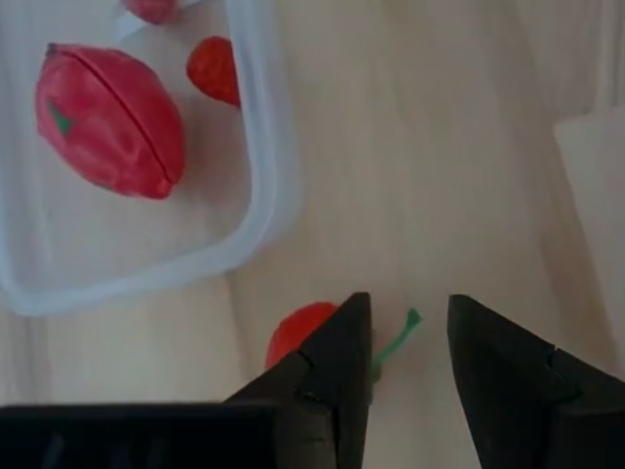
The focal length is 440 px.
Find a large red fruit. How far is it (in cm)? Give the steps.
Location: (110, 117)
Endpoints: (102, 187), (119, 51)
Span in the image = sqrt((119 - 102)^2 + (187 - 51)^2) = 137 px
Real span: about 5.3 cm
Depth = focal length * real span / span in the image = 440 * 5.3 / 137 = 17.0 cm
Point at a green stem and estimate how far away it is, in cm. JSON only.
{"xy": [400, 340], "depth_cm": 16.9}
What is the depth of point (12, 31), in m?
0.25
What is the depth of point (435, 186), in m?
0.17
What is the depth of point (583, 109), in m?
0.15
